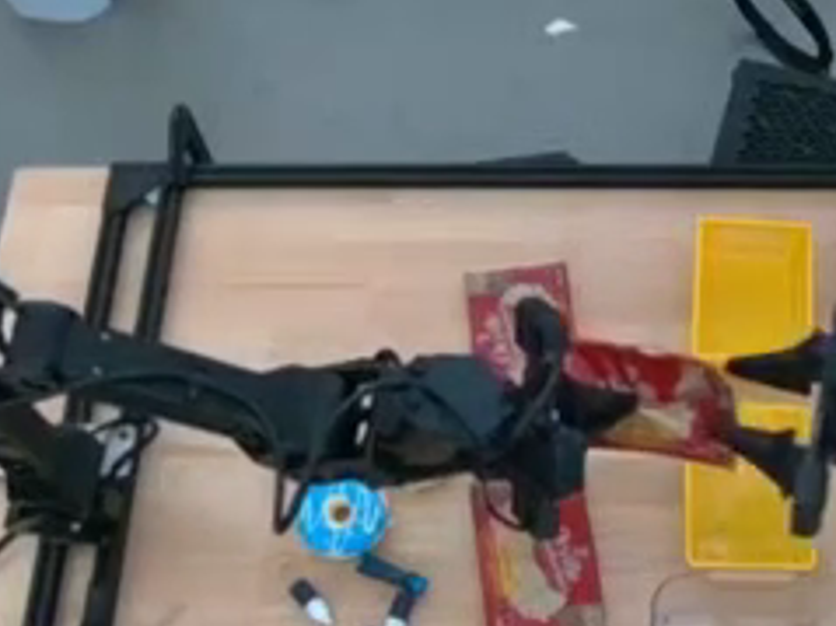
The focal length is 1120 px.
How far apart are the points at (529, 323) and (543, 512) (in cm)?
14.9
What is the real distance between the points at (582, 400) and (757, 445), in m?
0.131
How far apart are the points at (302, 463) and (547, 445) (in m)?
0.165
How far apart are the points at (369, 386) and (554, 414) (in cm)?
12.8
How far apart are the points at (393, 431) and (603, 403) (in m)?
0.178
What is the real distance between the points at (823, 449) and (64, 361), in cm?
50.3
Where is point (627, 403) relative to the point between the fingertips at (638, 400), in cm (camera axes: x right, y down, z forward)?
-0.9, 0.2, -1.3
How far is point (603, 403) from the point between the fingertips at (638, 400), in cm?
4.1
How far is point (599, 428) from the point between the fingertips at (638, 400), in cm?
4.3
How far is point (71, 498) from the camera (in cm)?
89.2
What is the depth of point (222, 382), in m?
0.729
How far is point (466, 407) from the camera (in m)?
0.712
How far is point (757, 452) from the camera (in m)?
0.790
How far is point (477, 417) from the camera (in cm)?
71.2
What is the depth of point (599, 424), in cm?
85.1
